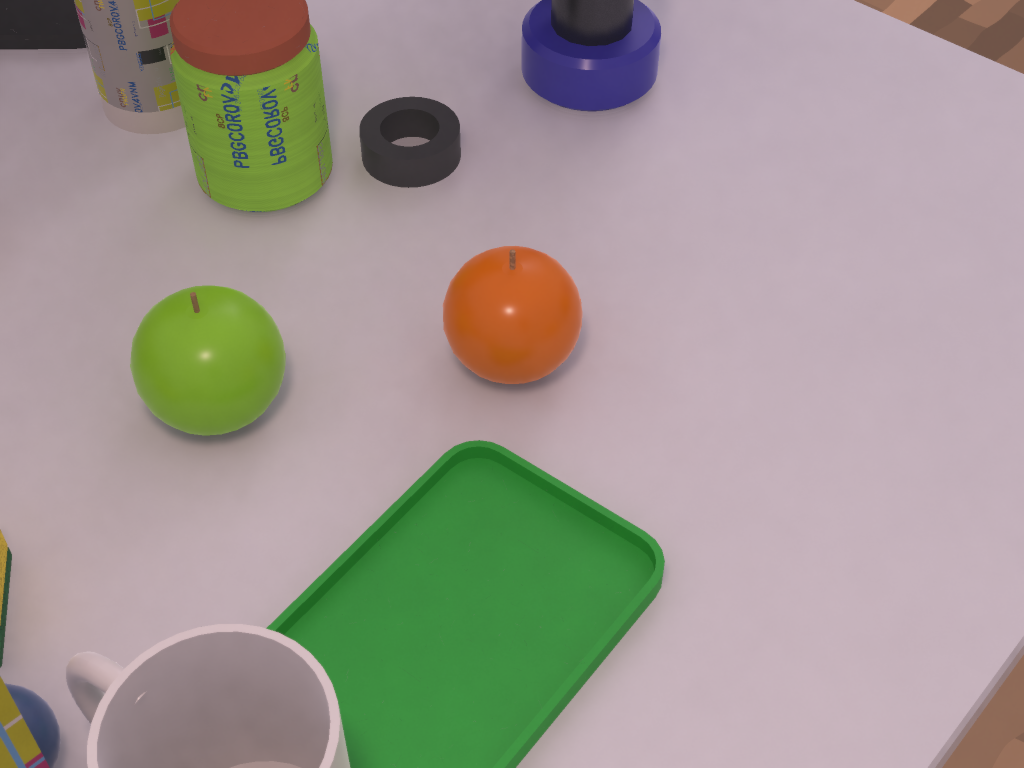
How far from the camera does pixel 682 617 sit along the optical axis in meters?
0.572

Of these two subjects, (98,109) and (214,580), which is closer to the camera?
(214,580)

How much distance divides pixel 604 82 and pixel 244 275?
22.7 cm

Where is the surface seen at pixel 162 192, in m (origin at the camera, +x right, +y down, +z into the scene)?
(-0.186, -0.102, 0.747)

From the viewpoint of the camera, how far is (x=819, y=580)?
584mm

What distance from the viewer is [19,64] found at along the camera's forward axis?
2.698ft

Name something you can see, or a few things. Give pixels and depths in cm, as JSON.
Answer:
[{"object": "jar", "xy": [252, 100], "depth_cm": 67.6}]

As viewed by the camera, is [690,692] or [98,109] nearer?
[690,692]

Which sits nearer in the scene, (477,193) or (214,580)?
(214,580)

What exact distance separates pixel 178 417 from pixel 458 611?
0.148 m

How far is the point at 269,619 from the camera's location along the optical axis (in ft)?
1.875

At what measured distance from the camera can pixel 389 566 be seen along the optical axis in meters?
0.585

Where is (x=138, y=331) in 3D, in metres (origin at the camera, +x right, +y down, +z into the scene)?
(-0.162, -0.023, 0.609)

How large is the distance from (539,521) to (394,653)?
0.087m

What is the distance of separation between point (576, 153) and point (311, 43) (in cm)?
16.0

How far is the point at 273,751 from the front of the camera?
520mm

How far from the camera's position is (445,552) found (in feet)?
1.935

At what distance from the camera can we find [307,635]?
0.563 meters
